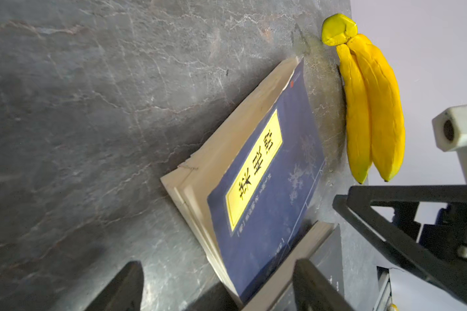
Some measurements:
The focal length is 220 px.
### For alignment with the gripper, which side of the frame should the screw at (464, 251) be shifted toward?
Left.

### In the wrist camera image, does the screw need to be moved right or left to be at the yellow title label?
Left.

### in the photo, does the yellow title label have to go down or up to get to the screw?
Down.

